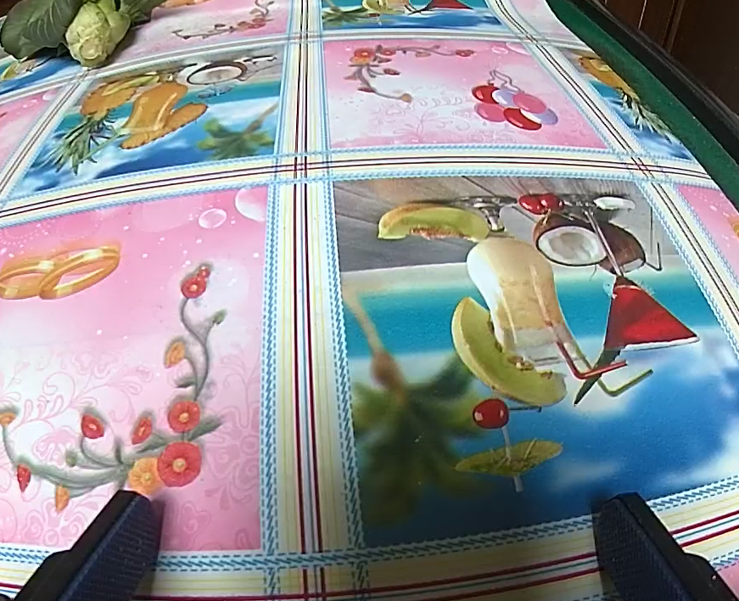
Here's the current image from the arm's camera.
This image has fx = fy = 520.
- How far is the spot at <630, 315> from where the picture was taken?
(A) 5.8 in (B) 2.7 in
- A
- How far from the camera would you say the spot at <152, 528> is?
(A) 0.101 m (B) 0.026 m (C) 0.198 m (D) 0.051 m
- A
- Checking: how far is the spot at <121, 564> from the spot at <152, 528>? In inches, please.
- 0.6 in.
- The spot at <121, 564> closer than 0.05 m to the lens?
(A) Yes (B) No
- B
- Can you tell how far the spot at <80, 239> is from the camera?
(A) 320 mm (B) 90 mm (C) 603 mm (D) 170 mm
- D
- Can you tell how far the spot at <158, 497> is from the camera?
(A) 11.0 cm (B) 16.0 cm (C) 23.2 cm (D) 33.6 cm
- A
